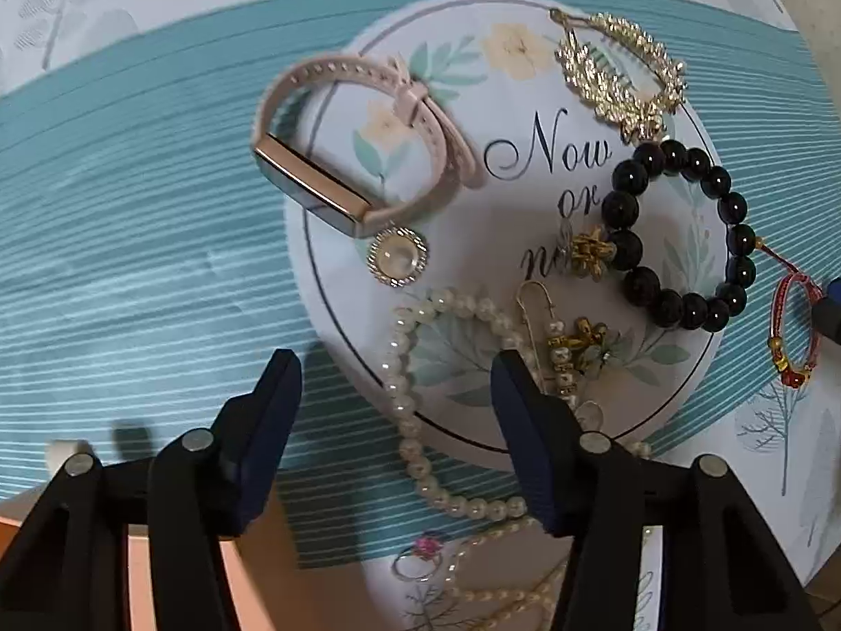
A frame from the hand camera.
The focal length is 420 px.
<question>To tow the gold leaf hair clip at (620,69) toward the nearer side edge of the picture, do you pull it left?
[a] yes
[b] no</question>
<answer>[b]</answer>
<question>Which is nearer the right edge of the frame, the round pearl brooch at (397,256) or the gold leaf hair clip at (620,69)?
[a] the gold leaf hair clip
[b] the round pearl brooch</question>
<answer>[a]</answer>
